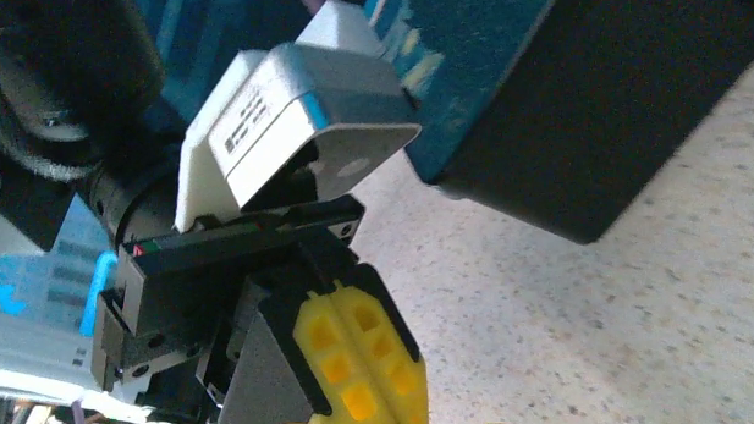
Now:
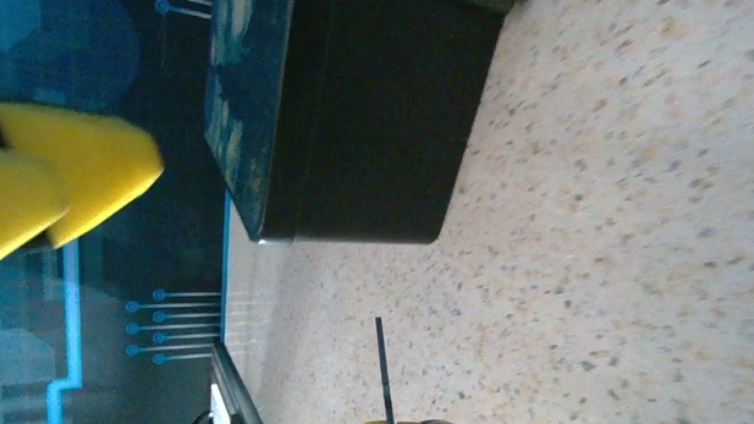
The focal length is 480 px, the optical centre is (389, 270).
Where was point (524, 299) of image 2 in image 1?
[701, 338]
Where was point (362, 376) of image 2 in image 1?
[442, 352]
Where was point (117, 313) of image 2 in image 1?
hidden
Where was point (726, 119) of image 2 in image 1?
out of view
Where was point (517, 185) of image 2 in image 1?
[735, 215]
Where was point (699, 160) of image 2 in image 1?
out of view
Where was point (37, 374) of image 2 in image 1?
[95, 240]
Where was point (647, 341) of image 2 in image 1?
out of view
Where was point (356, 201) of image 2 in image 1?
[545, 175]
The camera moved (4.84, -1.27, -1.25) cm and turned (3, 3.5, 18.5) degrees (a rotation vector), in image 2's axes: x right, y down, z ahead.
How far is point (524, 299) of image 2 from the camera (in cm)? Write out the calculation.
In image 1: (701, 338)
Lens distortion: small
Corrected for the turn = (701, 338) rotated by (-3, -3.5, -18.5) degrees = (671, 266)
Shift in x = 671 − 524 = 147 px
Pixels from centre = 671 − 389 = 282 px
Depth = (focal length × move right − pixels from centre × move ahead) ÷ shift = (480 × 4.84 − 282 × (-1.25)) ÷ 147 = (2323.2 − (-352.5)) ÷ 147 = 2675.7 ÷ 147 = 18.2 cm
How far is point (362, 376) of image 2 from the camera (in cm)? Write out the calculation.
In image 1: (442, 352)
Lens distortion: small
Corrected for the turn = (442, 352) rotated by (-3, -3.5, -18.5) degrees = (441, 361)
Shift in x = 441 − 362 = 79 px
Pixels from centre = 441 − 389 = 52 px
Depth = (focal length × move right − pixels from centre × move ahead) ÷ shift = (480 × 4.84 − 52 × (-1.25)) ÷ 79 = (2323.2 − (-65)) ÷ 79 = 2388.2 ÷ 79 = 30.2 cm
